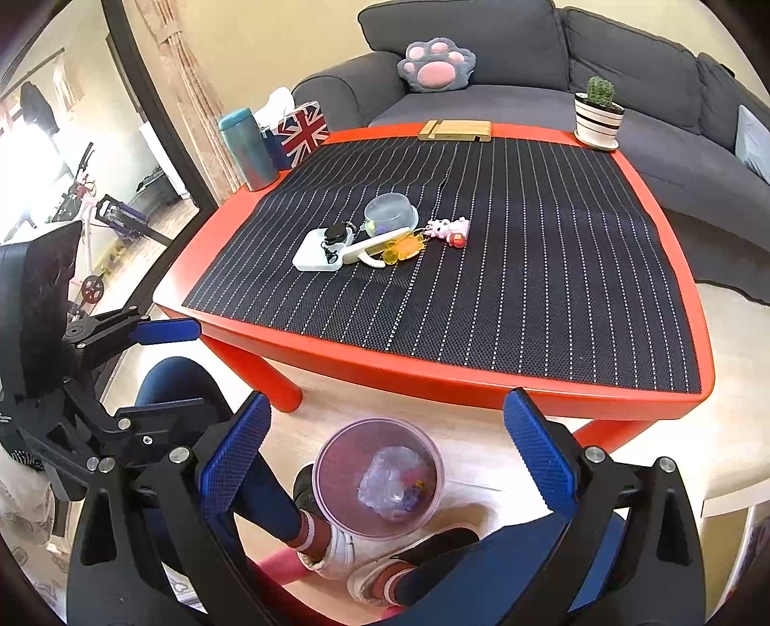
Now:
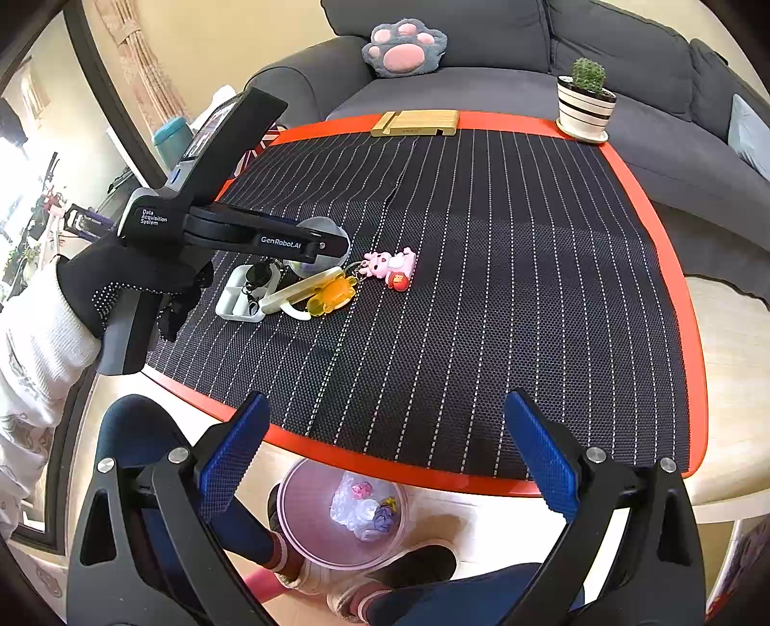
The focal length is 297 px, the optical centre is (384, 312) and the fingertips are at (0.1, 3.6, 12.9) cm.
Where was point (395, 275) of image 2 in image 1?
[454, 235]
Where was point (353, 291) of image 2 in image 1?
[422, 245]
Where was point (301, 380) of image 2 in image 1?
[378, 311]
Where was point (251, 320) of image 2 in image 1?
[328, 269]
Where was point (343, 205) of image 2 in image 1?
[404, 189]
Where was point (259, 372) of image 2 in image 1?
[338, 307]
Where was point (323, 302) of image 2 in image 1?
[397, 252]
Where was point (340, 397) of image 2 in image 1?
[414, 324]
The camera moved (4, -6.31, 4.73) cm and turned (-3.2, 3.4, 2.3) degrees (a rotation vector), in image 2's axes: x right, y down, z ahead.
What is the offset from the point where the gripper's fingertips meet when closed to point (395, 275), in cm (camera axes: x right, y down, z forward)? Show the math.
Match in image 1: (454, 235)
Lens distortion: too large to triangulate
Depth: about 22.6 cm
Right of the camera = (x - centre x) * depth / focal length = (395 - 384) * 22.6 / 297 = 0.8 cm
Down from the camera = (y - centre y) * depth / focal length = (275 - 312) * 22.6 / 297 = -2.8 cm
From the fingertips = (right, down, depth) - fingertips = (0.8, -2.8, 22.6) - (0.1, 3.6, 12.9) = (0.7, -6.4, 9.7) cm
Would closing now pinch that exact spot? no
